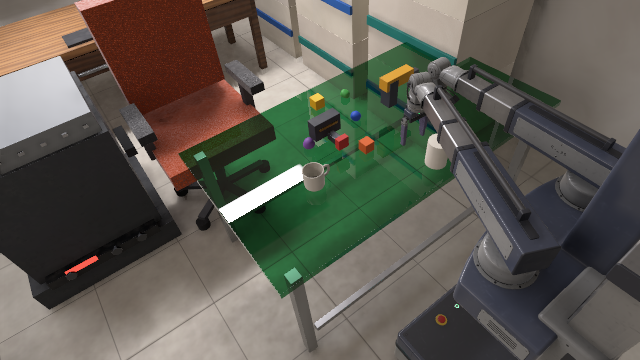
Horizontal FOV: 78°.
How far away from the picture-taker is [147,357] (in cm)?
194.4

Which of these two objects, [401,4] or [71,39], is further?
[71,39]

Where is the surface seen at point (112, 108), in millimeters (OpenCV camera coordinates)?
(-1769, -610, 3382)

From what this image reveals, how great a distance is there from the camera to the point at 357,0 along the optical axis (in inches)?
104.23

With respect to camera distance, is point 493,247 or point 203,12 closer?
point 493,247

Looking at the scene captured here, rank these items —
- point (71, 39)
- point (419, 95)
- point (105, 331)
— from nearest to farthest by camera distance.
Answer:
point (419, 95), point (105, 331), point (71, 39)

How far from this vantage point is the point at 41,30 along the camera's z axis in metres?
2.808

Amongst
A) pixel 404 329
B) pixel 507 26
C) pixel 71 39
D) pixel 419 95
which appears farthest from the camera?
pixel 71 39

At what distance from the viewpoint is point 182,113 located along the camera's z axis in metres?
2.290

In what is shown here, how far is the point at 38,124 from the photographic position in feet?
5.632

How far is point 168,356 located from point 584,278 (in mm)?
1812

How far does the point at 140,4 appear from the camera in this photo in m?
1.881

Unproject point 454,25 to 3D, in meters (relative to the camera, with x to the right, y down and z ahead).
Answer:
(0.693, -0.795, 2.042)

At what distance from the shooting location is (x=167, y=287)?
2.193 m

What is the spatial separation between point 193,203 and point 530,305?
7.045 ft

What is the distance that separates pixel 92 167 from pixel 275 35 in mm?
2421

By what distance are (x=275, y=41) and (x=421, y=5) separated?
2015 millimetres

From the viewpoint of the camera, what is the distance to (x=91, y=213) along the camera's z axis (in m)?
2.026

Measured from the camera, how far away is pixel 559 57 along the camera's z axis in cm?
251.3

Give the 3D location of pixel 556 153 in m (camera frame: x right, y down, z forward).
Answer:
(0.627, -0.070, 1.051)

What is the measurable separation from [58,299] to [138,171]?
0.873 meters

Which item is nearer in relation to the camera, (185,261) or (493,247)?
(493,247)

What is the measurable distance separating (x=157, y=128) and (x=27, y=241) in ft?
2.712
